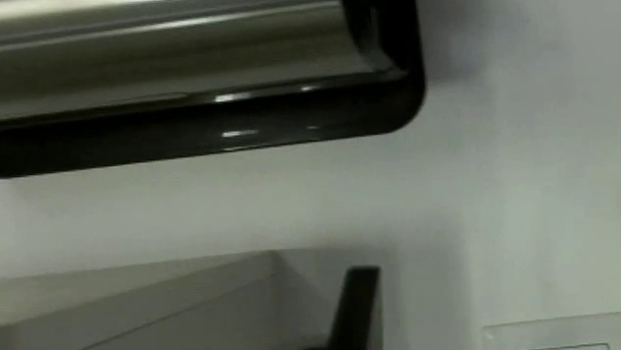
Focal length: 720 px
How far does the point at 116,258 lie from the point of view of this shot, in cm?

58.9 cm

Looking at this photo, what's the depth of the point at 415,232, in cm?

52.4 cm

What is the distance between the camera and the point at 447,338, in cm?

51.4 cm

